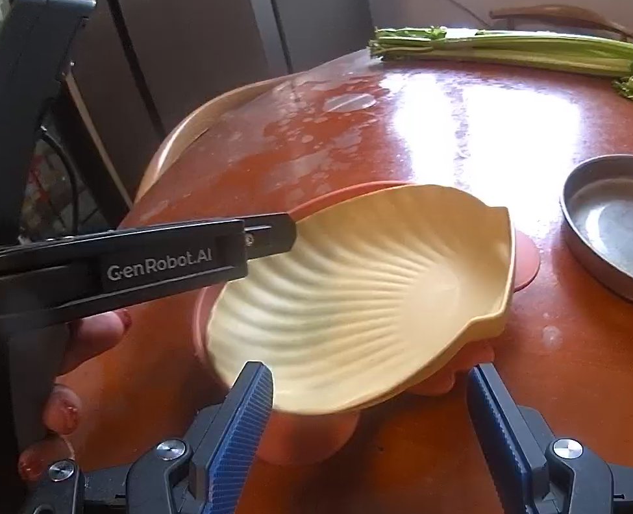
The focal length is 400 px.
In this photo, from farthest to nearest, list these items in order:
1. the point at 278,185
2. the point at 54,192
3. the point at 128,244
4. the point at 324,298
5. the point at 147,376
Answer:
1. the point at 54,192
2. the point at 278,185
3. the point at 147,376
4. the point at 324,298
5. the point at 128,244

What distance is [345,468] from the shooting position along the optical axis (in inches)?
5.82

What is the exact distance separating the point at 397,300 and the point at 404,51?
1.523ft

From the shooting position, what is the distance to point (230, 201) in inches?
12.83

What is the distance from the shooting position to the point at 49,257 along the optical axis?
0.083 meters

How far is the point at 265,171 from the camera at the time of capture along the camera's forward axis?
35.0 centimetres

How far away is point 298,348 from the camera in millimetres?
167

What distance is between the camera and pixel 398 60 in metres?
0.527

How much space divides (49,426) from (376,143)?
12.53 inches

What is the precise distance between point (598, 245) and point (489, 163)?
114mm

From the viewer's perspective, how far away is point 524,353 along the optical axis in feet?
0.534

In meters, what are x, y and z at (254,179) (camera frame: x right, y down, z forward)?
(-0.055, -0.067, 0.343)

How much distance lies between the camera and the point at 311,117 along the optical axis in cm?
42.2

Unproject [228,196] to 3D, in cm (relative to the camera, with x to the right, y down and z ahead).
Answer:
(-7.5, -5.1, 33.3)

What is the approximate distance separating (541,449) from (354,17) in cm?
133.7

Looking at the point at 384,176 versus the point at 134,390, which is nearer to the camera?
the point at 134,390

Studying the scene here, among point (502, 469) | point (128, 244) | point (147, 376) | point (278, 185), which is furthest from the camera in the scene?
point (278, 185)

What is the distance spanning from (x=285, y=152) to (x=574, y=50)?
390 mm

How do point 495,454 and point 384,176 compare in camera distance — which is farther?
point 384,176

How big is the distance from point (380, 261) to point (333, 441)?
0.296ft

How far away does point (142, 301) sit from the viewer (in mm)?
103

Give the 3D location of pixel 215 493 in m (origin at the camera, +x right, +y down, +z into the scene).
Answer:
(-0.022, 0.048, 0.070)
